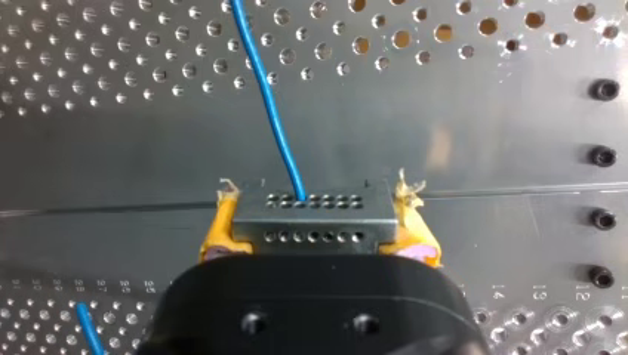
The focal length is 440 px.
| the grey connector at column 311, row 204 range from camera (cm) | 12.0 |
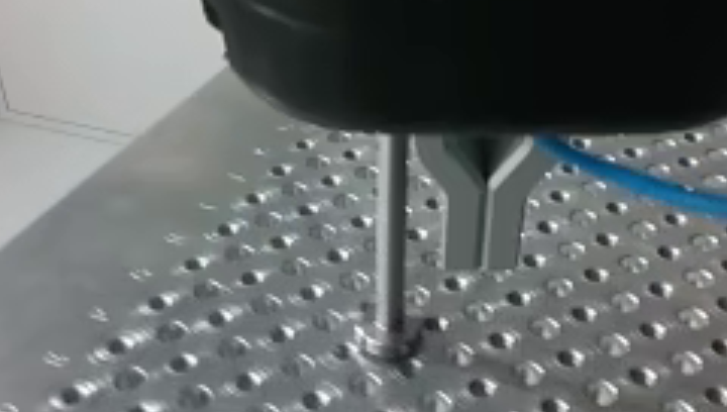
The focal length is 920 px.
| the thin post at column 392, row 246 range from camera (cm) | 24.5 |
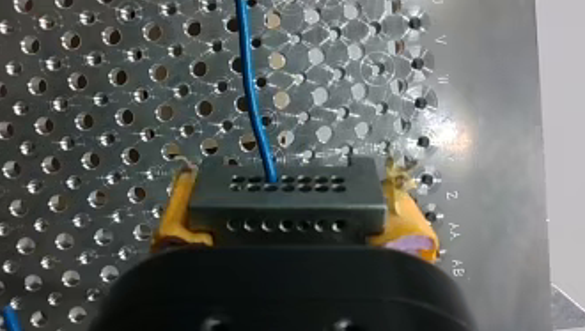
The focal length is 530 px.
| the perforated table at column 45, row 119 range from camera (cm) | 27.8 |
